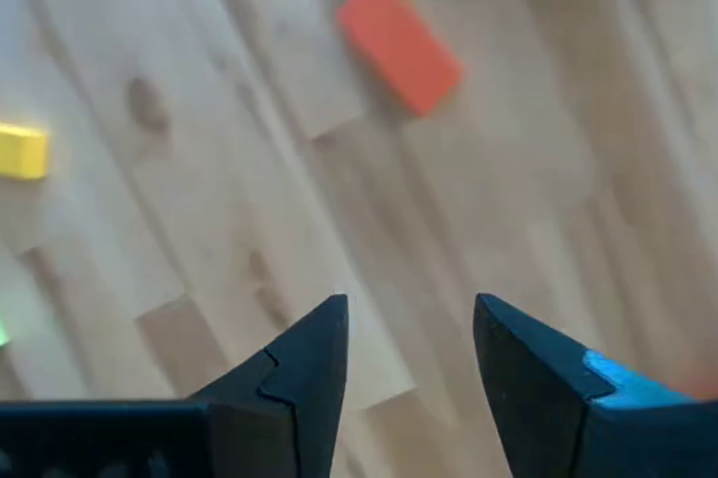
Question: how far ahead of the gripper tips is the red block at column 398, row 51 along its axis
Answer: 12.4 cm

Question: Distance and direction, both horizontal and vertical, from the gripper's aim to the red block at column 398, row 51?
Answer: 0.0 cm left and 6.6 cm up

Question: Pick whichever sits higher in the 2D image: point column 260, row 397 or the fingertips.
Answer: the fingertips

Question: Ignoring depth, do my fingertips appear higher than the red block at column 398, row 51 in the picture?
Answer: no

